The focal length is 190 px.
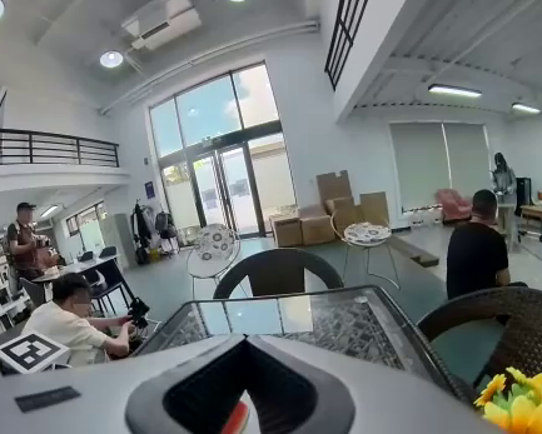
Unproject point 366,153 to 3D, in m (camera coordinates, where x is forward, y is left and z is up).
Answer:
(3.700, -1.948, 1.327)

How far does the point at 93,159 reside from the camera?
130.14 inches

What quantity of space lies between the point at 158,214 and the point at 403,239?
202.73 inches

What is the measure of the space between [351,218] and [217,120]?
3.667 m

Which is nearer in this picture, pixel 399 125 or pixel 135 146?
pixel 399 125

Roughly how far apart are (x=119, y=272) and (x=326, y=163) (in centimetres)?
389.5

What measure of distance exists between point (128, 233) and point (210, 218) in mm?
2389

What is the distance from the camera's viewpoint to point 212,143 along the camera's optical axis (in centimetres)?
433.2

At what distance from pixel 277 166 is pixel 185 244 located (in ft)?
10.113

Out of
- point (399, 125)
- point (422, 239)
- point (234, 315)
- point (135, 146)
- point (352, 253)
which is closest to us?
point (234, 315)

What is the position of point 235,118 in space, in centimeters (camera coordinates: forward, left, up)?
(420.5, 77.3, 233.8)

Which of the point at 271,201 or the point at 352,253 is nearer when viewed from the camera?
the point at 352,253

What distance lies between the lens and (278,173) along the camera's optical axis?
168.92 inches

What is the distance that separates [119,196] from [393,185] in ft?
22.174

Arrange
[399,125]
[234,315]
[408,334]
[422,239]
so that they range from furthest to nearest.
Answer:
[399,125]
[422,239]
[234,315]
[408,334]

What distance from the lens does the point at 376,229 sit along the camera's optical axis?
5.139ft

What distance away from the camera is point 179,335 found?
39.0cm

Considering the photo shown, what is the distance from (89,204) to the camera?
4.349 meters

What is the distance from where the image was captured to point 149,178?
4.235 meters

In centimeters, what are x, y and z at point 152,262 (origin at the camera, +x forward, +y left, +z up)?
(395.2, 286.9, -104.5)

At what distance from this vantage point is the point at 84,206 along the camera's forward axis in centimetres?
436.1

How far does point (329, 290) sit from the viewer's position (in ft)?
1.618

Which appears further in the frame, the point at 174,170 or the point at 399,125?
the point at 174,170
